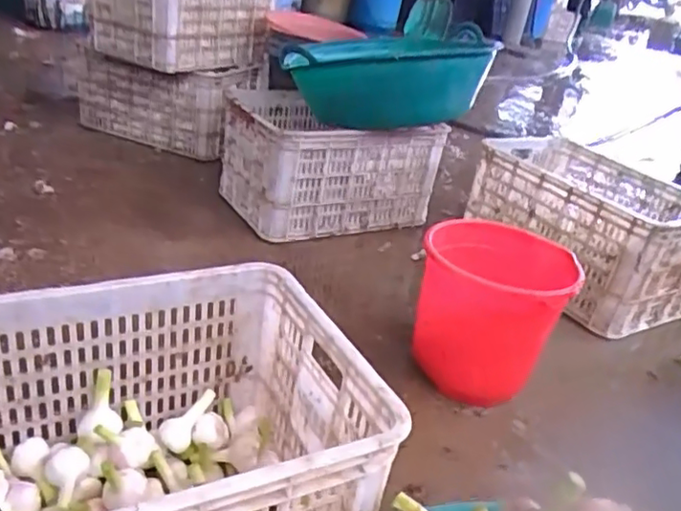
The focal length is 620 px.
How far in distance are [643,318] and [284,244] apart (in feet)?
2.936

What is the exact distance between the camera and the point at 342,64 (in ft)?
4.799

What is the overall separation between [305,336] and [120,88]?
1614mm

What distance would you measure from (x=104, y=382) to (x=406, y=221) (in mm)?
1110

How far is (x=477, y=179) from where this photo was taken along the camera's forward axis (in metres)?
1.641

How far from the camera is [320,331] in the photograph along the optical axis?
76.4 cm

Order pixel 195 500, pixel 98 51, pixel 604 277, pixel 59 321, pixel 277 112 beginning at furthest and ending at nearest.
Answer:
pixel 98 51, pixel 277 112, pixel 604 277, pixel 59 321, pixel 195 500

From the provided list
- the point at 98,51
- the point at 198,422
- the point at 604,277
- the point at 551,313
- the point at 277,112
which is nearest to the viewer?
the point at 198,422

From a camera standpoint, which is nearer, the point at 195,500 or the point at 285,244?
the point at 195,500

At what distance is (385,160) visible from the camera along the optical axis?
1609 millimetres

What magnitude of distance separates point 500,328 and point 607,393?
453mm

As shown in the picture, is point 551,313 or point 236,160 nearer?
point 551,313

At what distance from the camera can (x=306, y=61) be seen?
1479 mm

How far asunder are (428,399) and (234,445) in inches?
15.72

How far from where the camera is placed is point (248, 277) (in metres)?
0.850

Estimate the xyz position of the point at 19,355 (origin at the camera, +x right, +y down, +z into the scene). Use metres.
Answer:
(-0.385, 0.120, 0.740)

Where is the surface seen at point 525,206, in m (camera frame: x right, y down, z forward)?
(0.462, -0.123, 1.539)

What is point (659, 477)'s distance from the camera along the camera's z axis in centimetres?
121.1

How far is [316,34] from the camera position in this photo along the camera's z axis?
2177 millimetres

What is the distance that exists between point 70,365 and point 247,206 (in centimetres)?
91.9

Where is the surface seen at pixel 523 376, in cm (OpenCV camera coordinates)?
(32.7, 21.6, 109.9)

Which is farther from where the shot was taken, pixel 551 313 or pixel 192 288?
pixel 551 313

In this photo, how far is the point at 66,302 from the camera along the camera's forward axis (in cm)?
73.7
